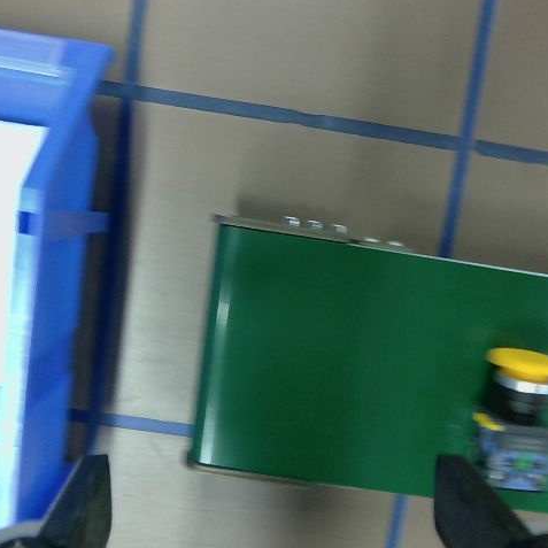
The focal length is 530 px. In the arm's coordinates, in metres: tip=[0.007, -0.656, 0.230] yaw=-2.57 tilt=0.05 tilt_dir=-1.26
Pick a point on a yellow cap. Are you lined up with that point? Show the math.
Yellow cap: pixel (523, 364)
Spot straight below the gripper: (255, 350)
Offset right in the image: about 0.156 m
Offset up in the image: about -0.009 m
Image right, in the arm's axes = (cos(yaw), sin(yaw)) = (cos(-2.57), sin(-2.57)) = (-0.841, -0.541)
Image up, in the arm's axes = (-sin(yaw), cos(yaw)) = (0.541, -0.841)
Move = offset right * image right + offset up * image up = 0.156 * (-0.841, -0.541) + (-0.009) * (0.541, -0.841) = (-0.136, -0.077) m
New position = tip + move = (0.007, -0.656) + (-0.136, -0.077) = (-0.129, -0.733) m
Distance to move = sqrt((-0.136)^2 + (-0.077)^2) = 0.156 m
Lined up (within 0.02 m)? 0.156 >= 0.02, so no
